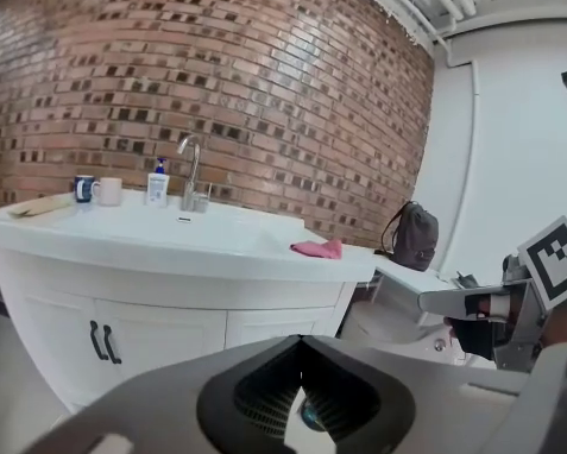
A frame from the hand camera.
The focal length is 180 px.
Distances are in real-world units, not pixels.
How far is point (x=321, y=137) located from point (x=285, y=283)? No need to be exact. -> 750 mm.
Is point (x=321, y=137) nearer the camera than point (x=240, y=90), or is it the reverse? -> Point (x=240, y=90).
Give the depth of point (x=420, y=257) relative to the camera. No need to be exact. -> 717 mm.
Find out if point (x=244, y=320) is farther than 200 mm from the camera
Answer yes or no. -> Yes.
Let me know the depth of point (x=138, y=311). No need to be exact. -> 293 mm.
